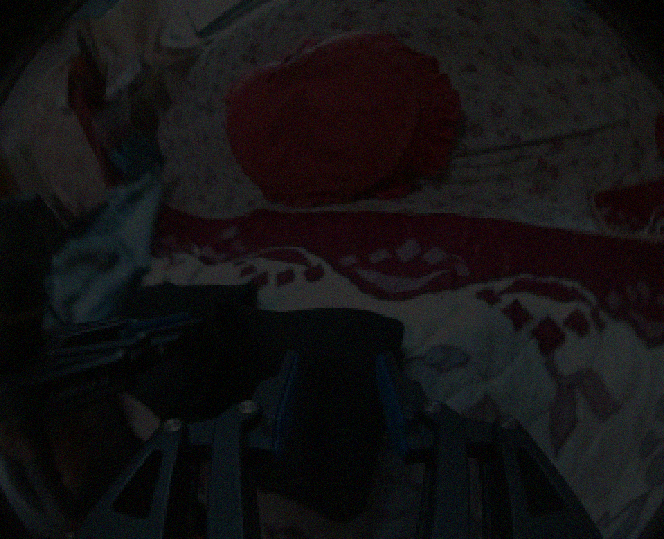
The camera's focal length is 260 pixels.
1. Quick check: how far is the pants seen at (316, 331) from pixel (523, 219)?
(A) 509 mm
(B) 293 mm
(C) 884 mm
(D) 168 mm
B
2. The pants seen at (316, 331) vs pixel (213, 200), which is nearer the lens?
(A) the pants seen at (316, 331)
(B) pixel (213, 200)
A
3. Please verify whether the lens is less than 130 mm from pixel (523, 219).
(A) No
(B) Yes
A
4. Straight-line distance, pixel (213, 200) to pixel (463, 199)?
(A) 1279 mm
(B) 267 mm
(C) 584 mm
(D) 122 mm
C
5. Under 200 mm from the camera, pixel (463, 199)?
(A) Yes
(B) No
B
